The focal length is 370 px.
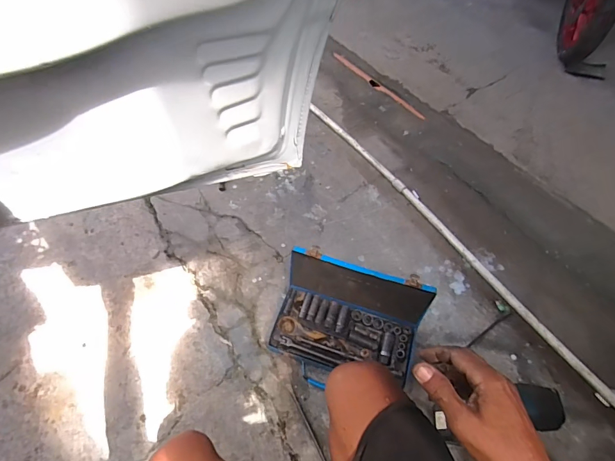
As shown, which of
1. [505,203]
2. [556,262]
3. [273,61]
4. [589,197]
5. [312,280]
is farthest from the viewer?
[589,197]

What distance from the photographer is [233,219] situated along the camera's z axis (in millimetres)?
1020

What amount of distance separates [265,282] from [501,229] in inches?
25.75

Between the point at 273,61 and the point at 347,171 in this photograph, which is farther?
the point at 347,171

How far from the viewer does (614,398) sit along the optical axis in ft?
2.43

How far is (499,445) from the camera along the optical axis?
1.084 ft

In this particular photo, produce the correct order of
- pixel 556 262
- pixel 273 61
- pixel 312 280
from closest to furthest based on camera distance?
pixel 273 61
pixel 312 280
pixel 556 262

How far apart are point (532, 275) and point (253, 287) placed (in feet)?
2.30

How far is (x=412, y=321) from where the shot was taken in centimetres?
82.1

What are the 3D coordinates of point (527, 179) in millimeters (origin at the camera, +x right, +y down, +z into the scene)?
(656, -152, 1103)

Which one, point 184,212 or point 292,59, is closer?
point 292,59

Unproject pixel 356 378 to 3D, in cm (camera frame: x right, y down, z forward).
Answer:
(7.0, 21.1, 52.9)

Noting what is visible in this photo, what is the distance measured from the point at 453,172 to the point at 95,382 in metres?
1.07

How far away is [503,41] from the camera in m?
1.41

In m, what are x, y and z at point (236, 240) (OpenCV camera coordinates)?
(-0.188, 0.026, 0.981)

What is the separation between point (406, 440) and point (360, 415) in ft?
0.21

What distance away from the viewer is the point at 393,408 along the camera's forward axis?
493 millimetres

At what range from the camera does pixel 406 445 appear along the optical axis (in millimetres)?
462

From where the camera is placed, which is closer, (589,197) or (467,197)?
(467,197)

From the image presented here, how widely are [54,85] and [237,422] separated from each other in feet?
2.30

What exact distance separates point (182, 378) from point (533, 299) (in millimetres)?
831

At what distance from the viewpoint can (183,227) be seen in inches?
39.66

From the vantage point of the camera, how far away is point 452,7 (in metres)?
1.54
